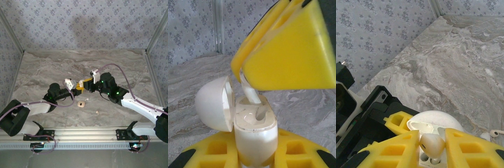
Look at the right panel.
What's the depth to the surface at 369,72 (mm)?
683

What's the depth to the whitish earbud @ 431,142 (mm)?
84

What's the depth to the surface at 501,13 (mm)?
507

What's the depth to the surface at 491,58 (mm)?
389

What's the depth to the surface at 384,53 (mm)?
689

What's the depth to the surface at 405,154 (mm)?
62

